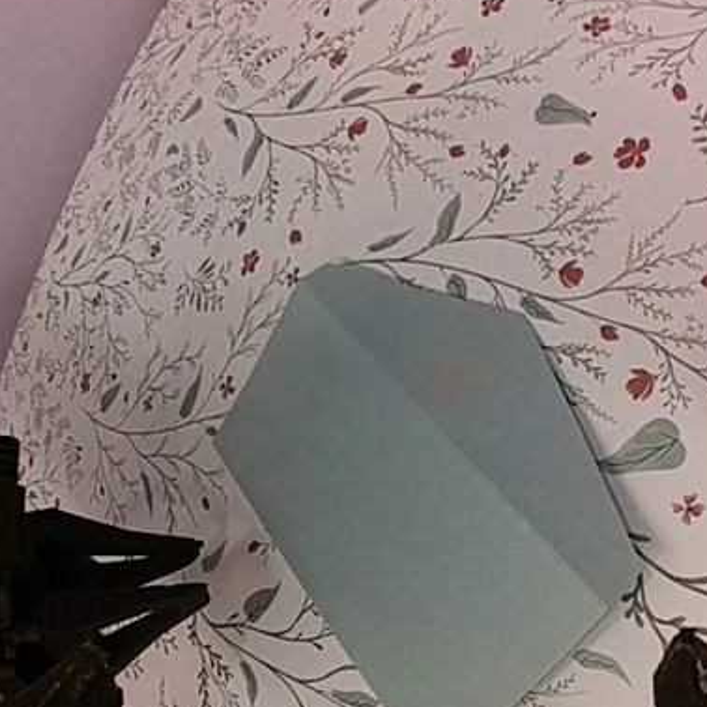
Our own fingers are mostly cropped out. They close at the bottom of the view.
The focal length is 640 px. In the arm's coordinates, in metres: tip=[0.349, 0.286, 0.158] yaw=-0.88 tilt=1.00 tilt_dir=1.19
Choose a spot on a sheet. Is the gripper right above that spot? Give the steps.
Sheet: pixel (670, 135)
Where the gripper would land: (628, 623)
Offset right in the picture: about 0.053 m
Offset up in the picture: about 0.187 m
Picture right, in the arm's axes = (cos(yaw), sin(yaw)) = (cos(-0.88), sin(-0.88)) = (0.637, -0.771)
Picture up, in the arm's axes = (-sin(yaw), cos(yaw)) = (0.771, 0.637)
Move = offset right * picture right + offset up * picture up = 0.053 * (0.637, -0.771) + 0.187 * (0.771, 0.637) = (0.178, 0.078) m
Target = tip + move = (0.349, 0.286) + (0.178, 0.078) = (0.527, 0.364) m
Distance to move = sqrt(0.178^2 + 0.078^2) = 0.194 m
Lined up (within 0.02 m)? 0.194 >= 0.02, so no
